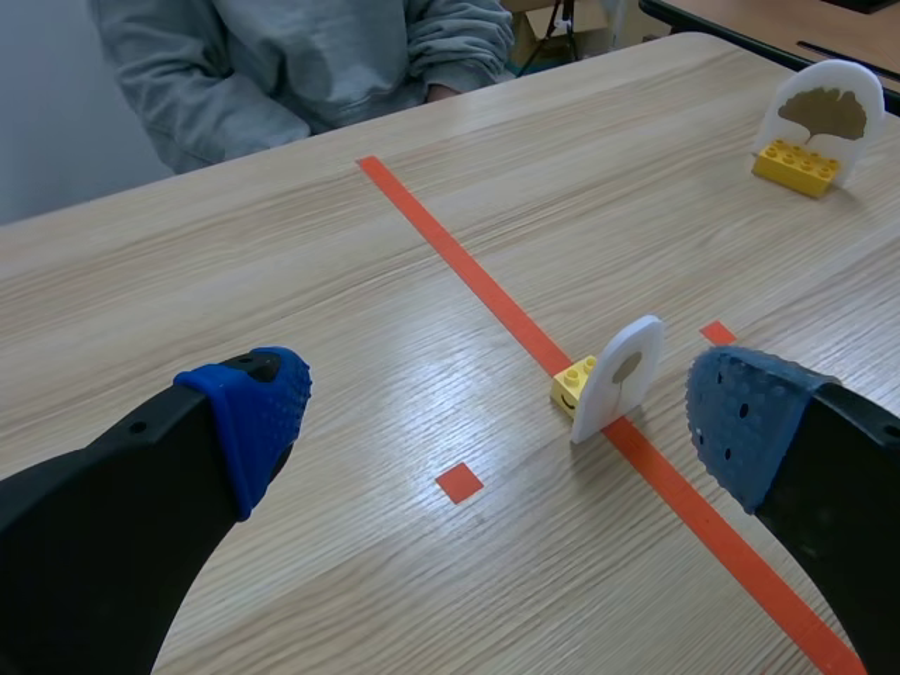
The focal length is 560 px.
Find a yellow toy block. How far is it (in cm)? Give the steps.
Pixel: (792, 168)
Edges: (760, 154), (831, 181)
Span in the image = √((831 - 760)² + (181 - 154)²) = 76 px
Physical span ≈ 6.4 cm
Depth = focal length · physical span / span in the image = 560 · 6.4 / 76 = 47.2 cm
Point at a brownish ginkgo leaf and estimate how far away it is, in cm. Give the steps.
Pixel: (826, 111)
Edges: (820, 87), (823, 132)
Span in the image = √((823 - 820)² + (132 - 87)²) = 45 px
Physical span ≈ 3.8 cm
Depth = focal length · physical span / span in the image = 560 · 3.8 / 45 = 47.3 cm
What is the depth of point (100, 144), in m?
1.002
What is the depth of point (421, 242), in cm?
44.6
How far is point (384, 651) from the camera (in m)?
0.258
